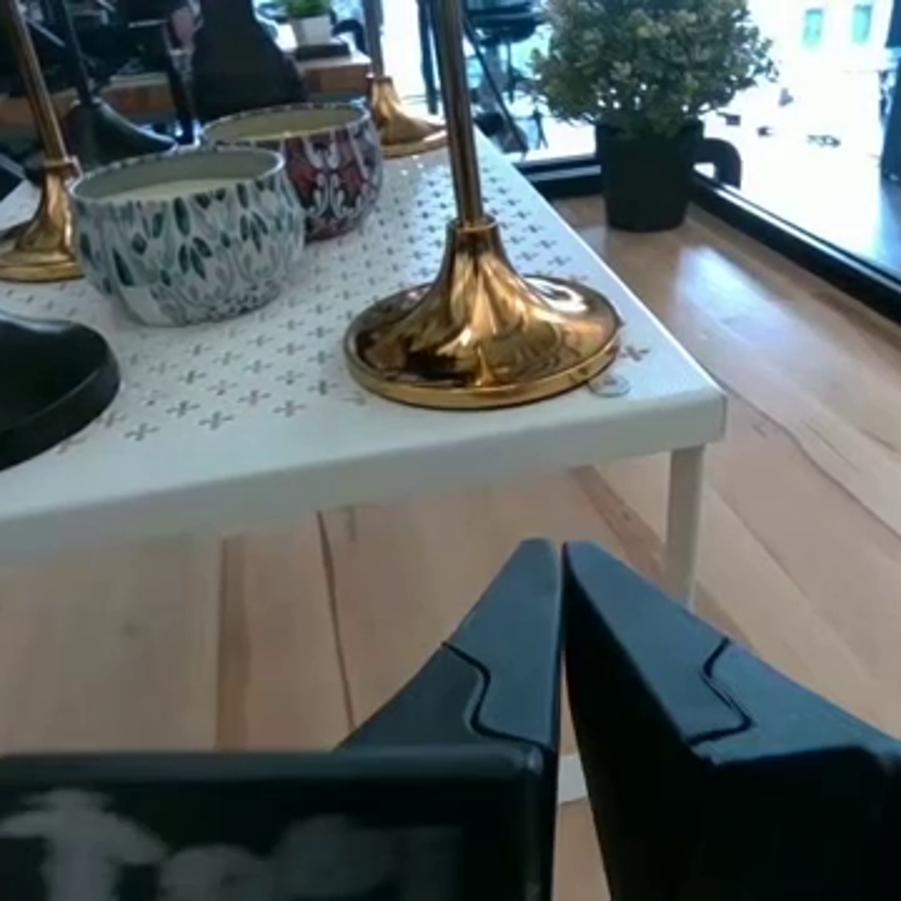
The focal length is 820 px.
which direction does the gold holder at 26,254 need to be dragged to reach the round patterned candle jar at 191,216, right or left?
(A) left
(B) right
(B) right
Work out the camera-relative left/right, up/down and forward/back move that takes the potted plant at 654,61 to the spot where the round patterned candle jar at 191,216 is.
(A) 0.180 m left, then 0.213 m up, then 0.361 m back
(B) 0.180 m left, then 0.213 m down, then 0.361 m back
(C) 0.180 m right, then 0.213 m up, then 0.361 m back
(D) 0.180 m right, then 0.213 m down, then 0.361 m back
(B) 0.180 m left, then 0.213 m down, then 0.361 m back
in this photo, which way does the brass holder at 486,339 have to slide to end up at the potted plant at 654,61: right or left?
(A) left
(B) right
(B) right
To end up at the brass holder at 486,339, does the potted plant at 654,61 have to move farther from the camera or closer to it?
(A) farther
(B) closer
(B) closer
